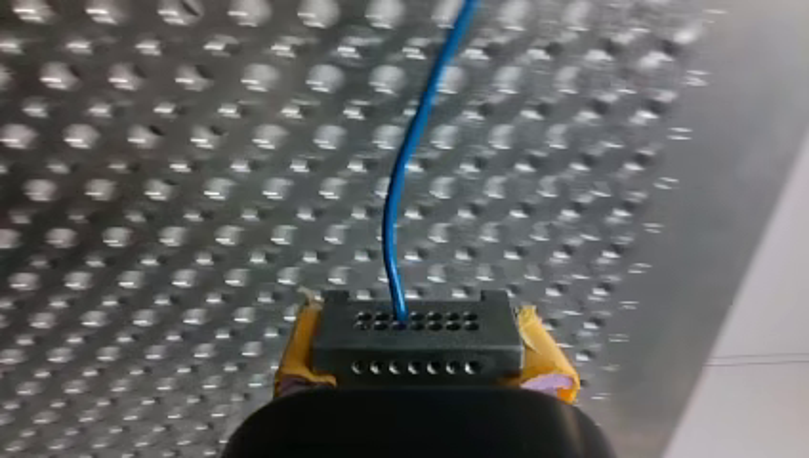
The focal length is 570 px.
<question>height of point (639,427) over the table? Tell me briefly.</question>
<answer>Its height is 0.000 metres.</answer>
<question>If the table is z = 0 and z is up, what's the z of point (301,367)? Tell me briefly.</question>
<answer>It's 0.105 metres up.</answer>
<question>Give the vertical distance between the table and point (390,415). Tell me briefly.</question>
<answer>Its height is 0.135 metres.</answer>
